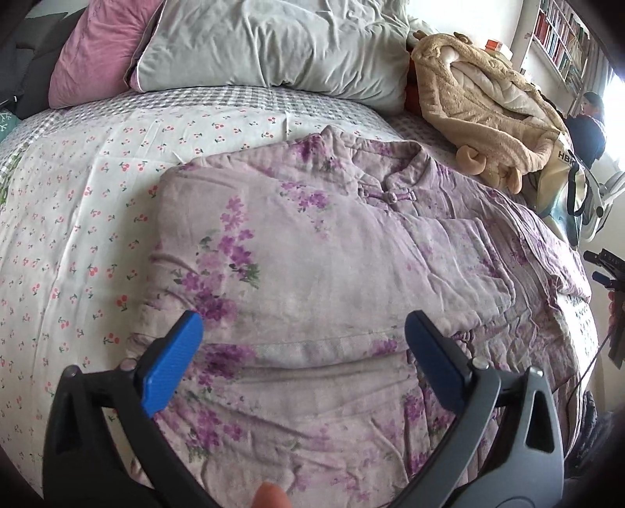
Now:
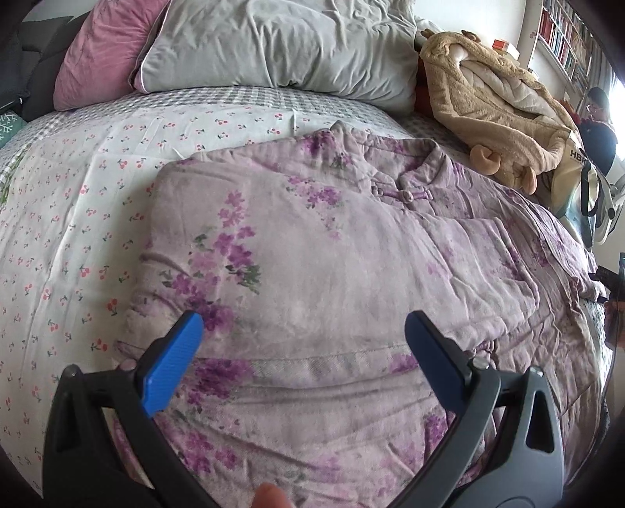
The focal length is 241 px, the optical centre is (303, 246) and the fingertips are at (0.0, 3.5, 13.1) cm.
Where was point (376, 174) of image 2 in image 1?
[363, 176]
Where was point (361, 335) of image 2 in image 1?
[346, 323]
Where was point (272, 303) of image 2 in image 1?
[270, 296]
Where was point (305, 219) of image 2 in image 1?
[297, 222]
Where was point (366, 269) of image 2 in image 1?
[350, 266]
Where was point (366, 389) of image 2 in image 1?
[351, 370]
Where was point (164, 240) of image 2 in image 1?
[173, 242]
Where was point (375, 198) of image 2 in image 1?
[361, 200]
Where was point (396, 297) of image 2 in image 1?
[376, 291]
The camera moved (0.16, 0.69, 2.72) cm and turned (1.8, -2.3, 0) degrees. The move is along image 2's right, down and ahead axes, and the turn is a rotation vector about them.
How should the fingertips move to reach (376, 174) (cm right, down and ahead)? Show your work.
In image 1: (363, 176)
Lens distortion: small
With the camera's turn undone = (363, 176) rotated by (-1.8, 2.3, 0) degrees = (373, 183)
Parallax in y = 183 − 174 = 9 px, too small to triangulate
Depth ≈ 30.7 cm
Right of the camera ≈ 10.0 cm
Down from the camera ≈ -9.9 cm
From the fingertips = (right, down, depth) − fingertips = (10.0, -9.9, 30.7) − (0.0, 3.5, 13.1) = (10.0, -13.4, 17.6) cm
Between the fingers? no
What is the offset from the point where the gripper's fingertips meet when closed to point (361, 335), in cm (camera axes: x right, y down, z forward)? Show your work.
In image 1: (346, 323)
Lens distortion: small
With the camera's turn undone = (346, 323) rotated by (-1.8, 2.3, 0) degrees = (357, 332)
Parallax in x = 357 − 361 = -4 px, too small to triangulate
Depth ≈ 14.5 cm
Right of the camera ≈ 3.8 cm
Down from the camera ≈ 5.7 cm
From the fingertips = (right, down, depth) − fingertips = (3.8, 5.7, 14.5) − (0.0, 3.5, 13.1) = (3.8, 2.2, 1.4) cm
Between the fingers? no
